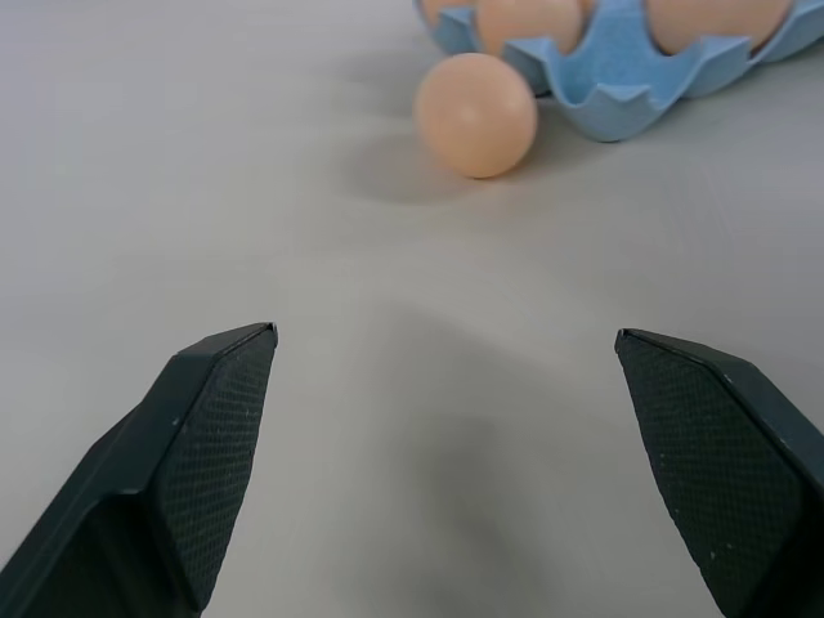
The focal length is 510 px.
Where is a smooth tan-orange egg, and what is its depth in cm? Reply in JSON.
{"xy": [477, 110], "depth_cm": 17.0}
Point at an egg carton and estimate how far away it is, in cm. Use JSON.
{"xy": [616, 84], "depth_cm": 19.2}
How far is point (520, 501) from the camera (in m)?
0.107
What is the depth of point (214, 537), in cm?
7.1
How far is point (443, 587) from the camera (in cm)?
10.0
